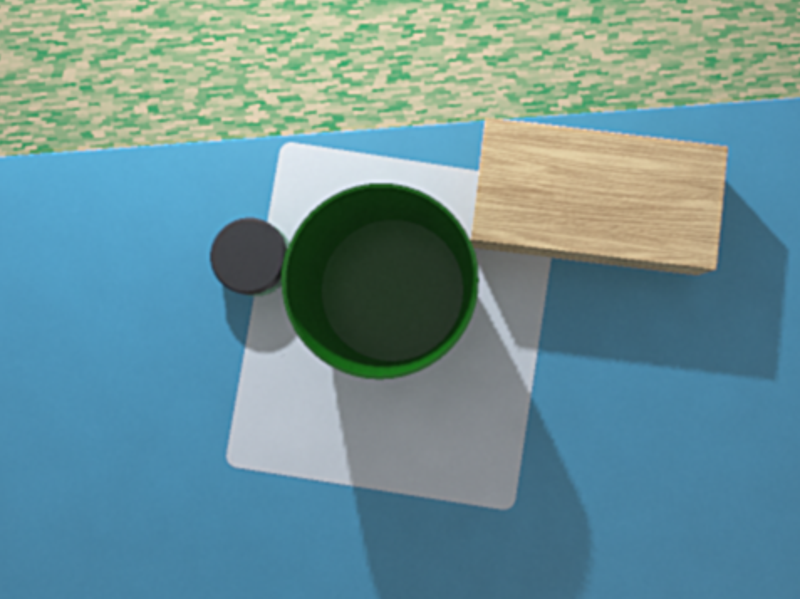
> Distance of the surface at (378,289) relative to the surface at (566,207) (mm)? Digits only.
226
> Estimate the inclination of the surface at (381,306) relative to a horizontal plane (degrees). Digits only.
0
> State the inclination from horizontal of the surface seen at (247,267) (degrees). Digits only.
0
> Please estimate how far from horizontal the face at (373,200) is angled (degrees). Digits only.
85
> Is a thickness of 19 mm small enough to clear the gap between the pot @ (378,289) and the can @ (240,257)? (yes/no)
Yes.
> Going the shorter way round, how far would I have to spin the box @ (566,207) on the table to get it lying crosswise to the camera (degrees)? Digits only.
7
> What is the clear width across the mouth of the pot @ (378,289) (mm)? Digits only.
182
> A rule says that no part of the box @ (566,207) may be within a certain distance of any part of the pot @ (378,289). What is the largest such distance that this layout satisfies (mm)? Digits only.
9
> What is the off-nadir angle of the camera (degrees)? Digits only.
7
